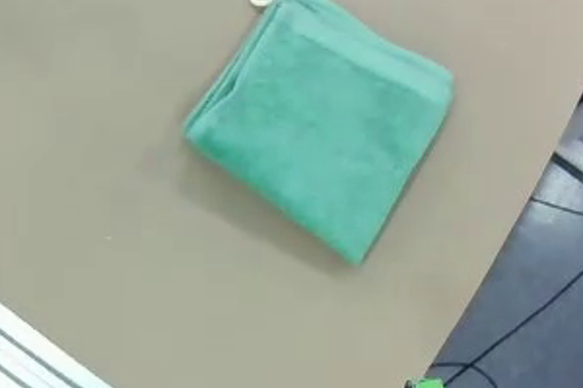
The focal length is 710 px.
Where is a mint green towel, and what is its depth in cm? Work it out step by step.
Position in the image: (323, 115)
Endpoints: (240, 52), (409, 173)
Span in the image = sqrt((409 - 240)^2 + (173 - 52)^2) = 208 px
Real span: about 16.9 cm
Distance = focal length * real span / span in the image = 710 * 16.9 / 208 = 57.7 cm
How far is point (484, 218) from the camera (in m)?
0.561
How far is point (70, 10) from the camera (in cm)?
60.4
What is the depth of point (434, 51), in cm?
59.1
